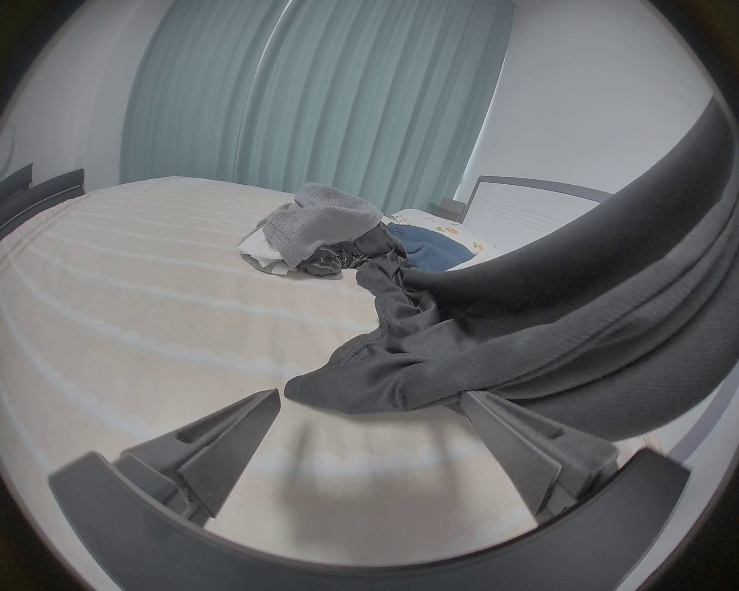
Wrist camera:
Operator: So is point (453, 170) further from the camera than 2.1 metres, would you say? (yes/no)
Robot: No.
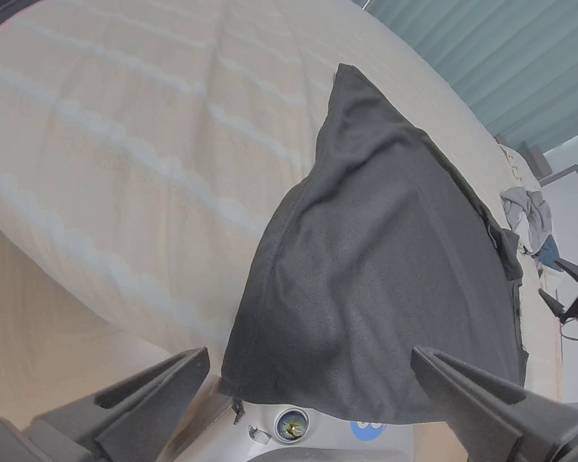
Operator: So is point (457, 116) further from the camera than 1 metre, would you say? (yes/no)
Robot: No.
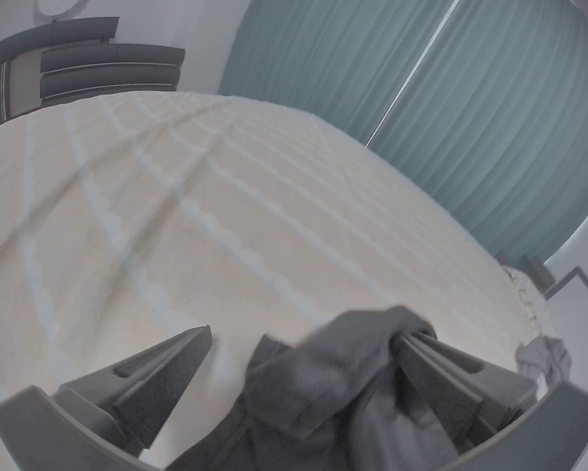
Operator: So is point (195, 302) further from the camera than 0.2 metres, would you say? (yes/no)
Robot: No.
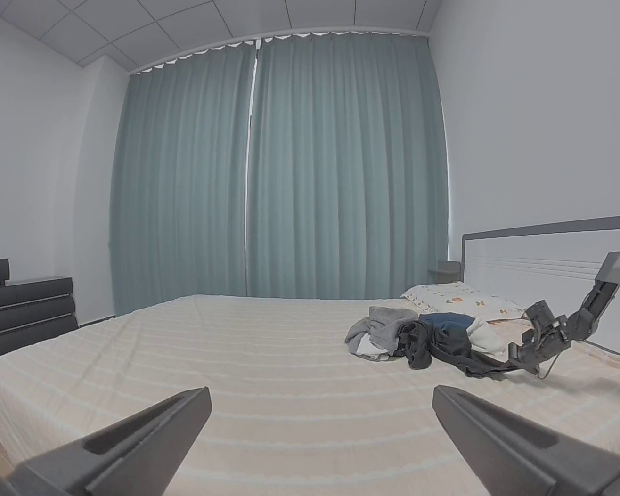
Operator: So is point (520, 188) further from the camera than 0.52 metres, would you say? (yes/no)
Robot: Yes.
